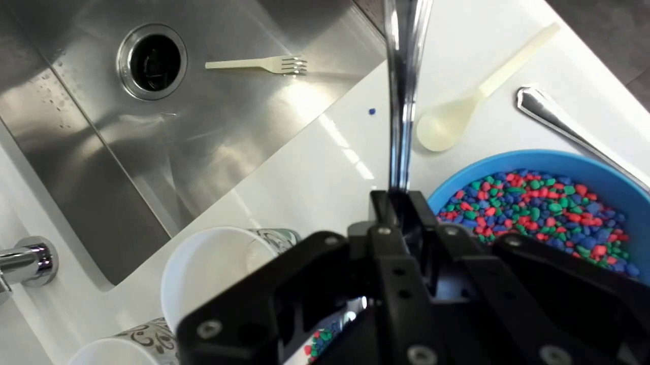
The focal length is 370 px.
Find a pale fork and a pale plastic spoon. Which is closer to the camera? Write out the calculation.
Pale fork: pixel (253, 64), depth ≈ 52.6 cm
Pale plastic spoon: pixel (447, 124), depth ≈ 31.4 cm
Comparison: 31.4 < 52.6
Closer to the camera: pale plastic spoon
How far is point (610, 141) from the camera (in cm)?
30.4
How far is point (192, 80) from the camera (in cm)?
55.3
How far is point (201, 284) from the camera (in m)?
0.28
